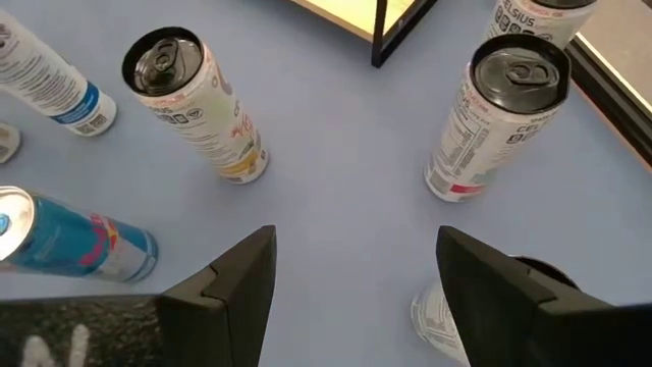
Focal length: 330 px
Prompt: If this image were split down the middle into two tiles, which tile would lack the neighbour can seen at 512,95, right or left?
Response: left

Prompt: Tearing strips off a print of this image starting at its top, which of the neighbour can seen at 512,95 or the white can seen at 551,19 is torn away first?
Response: the white can

